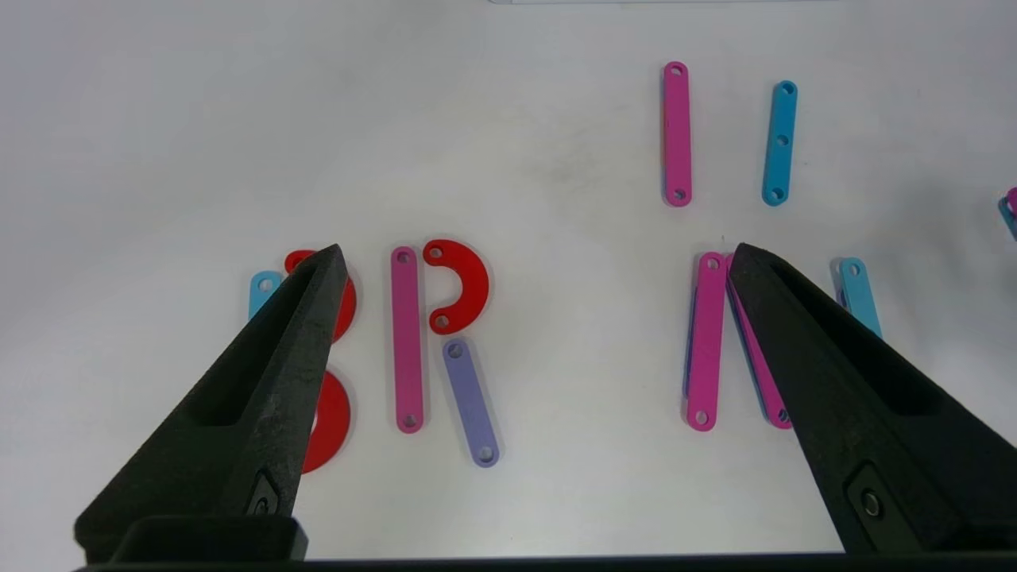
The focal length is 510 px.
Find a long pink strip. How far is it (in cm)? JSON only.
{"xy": [708, 320], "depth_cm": 37.0}
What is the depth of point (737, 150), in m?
0.42
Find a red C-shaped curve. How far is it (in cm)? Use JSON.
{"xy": [446, 253], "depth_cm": 37.4}
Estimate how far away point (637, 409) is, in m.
0.36
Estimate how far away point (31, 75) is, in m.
0.39
